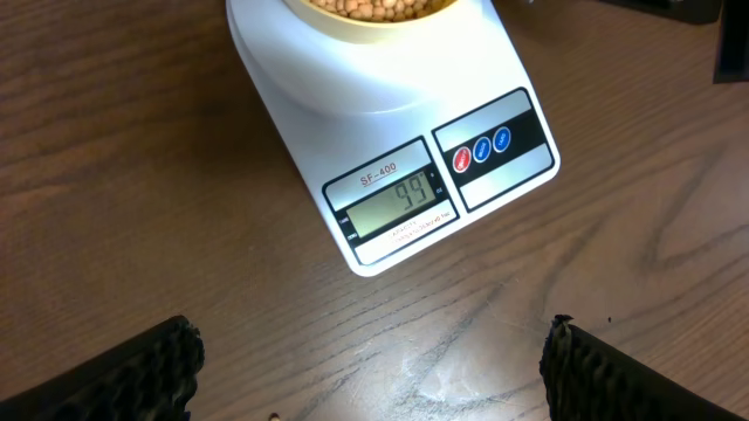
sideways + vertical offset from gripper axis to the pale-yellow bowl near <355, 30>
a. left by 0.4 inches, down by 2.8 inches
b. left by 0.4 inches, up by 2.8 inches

b

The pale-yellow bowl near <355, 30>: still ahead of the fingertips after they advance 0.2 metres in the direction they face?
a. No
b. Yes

a

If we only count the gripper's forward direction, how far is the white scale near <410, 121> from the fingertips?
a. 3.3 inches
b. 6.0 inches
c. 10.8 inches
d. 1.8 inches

b

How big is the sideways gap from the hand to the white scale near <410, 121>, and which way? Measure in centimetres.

right by 1.9 centimetres

